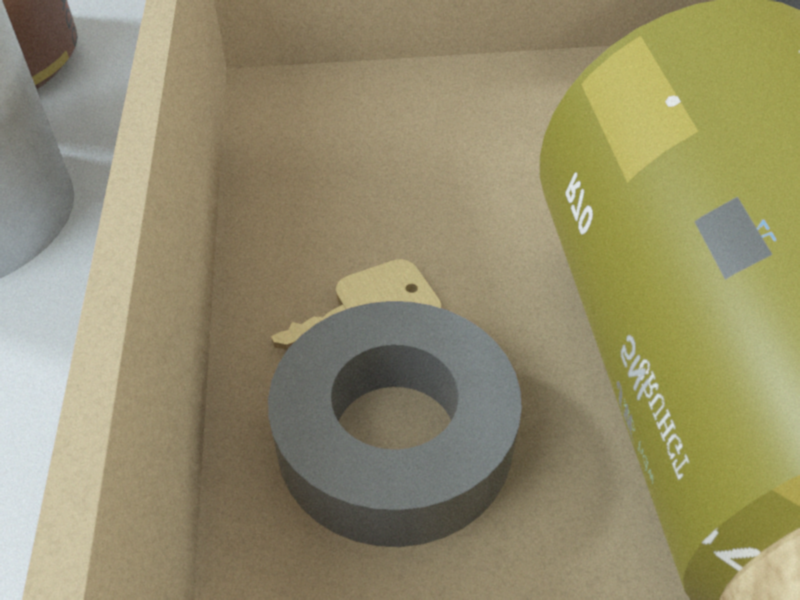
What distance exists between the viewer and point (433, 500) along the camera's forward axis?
18.1 centimetres

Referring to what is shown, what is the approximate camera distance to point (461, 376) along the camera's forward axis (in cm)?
20.4

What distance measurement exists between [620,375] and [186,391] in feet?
0.338

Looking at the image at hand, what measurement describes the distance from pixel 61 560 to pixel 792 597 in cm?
11.2

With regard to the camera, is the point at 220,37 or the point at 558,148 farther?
the point at 220,37

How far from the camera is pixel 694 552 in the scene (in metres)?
0.145

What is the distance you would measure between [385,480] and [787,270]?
96 millimetres

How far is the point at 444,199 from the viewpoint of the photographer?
0.280 m

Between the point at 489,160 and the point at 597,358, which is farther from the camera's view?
the point at 489,160

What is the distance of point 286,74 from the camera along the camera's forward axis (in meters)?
0.333

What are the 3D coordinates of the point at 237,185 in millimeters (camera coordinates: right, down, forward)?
(-58, -41, 285)

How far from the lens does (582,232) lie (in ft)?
0.644

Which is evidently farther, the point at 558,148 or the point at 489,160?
the point at 489,160

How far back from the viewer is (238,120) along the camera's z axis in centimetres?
31.1

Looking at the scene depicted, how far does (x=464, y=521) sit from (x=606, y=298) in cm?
6.4

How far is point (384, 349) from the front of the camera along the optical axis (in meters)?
0.213

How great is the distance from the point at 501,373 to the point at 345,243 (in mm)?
83

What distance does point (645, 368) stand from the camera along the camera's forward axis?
164 millimetres

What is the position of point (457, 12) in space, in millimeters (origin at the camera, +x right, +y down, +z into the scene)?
(24, -118, 328)

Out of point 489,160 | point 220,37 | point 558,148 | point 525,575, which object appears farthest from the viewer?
point 220,37

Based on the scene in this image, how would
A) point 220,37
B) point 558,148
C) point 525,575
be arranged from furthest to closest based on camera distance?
1. point 220,37
2. point 558,148
3. point 525,575

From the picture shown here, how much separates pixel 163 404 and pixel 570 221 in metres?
0.109

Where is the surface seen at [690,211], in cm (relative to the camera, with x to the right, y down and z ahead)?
(6.0, -1.8, 16.4)
